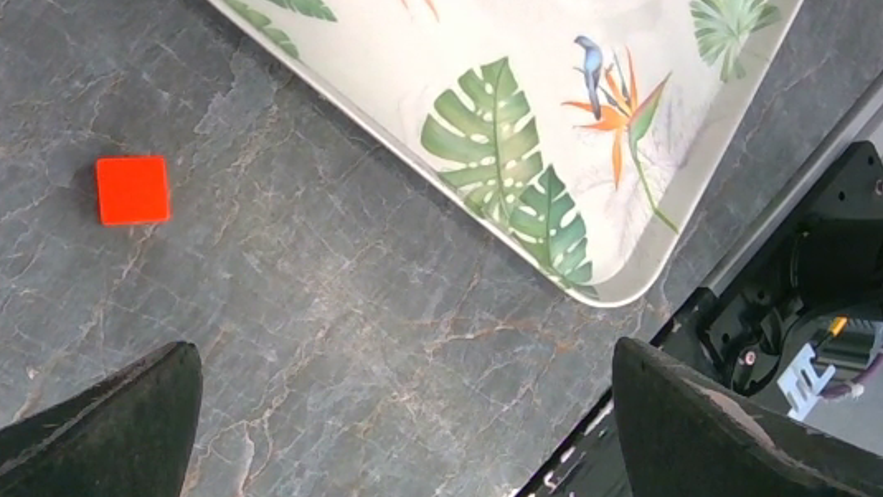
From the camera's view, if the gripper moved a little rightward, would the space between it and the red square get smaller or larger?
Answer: larger
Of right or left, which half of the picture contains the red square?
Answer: left
